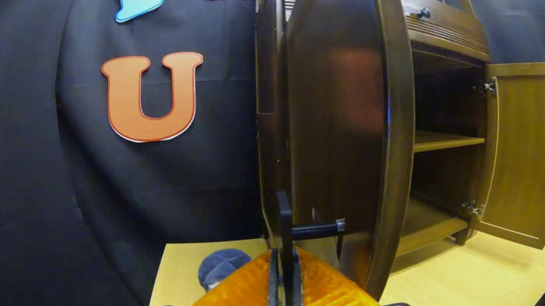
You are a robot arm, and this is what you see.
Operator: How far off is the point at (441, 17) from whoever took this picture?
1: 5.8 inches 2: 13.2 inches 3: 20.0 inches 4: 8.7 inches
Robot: 2: 13.2 inches
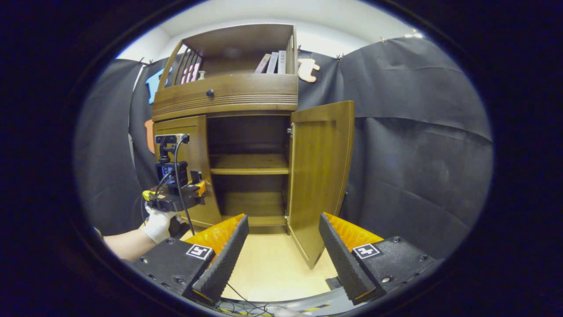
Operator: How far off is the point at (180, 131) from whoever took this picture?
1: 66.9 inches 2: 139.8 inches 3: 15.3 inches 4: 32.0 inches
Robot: 3: 15.3 inches
